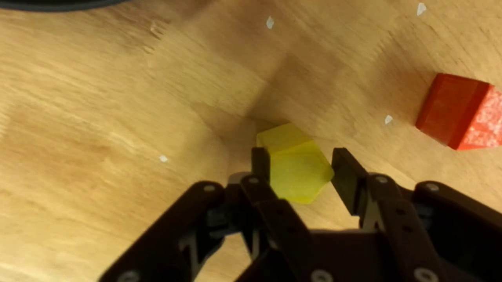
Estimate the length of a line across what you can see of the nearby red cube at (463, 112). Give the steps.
True size ~ 4.2 cm
Opposite edges: (455, 149), (472, 78)
Apparent size = sqrt((472 - 455)**2 + (149 - 78)**2) = 73 px
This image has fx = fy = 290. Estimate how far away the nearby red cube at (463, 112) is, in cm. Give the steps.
Depth = focal length * true size / apparent size = 290 * 4.2 / 73 = 16.7 cm
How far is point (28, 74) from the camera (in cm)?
15.8
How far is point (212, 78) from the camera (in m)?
0.173
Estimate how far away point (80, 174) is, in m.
0.185
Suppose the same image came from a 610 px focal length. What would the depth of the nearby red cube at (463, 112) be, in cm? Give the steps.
Depth = focal length * true size / apparent size = 610 * 4.2 / 73 = 35.1 cm
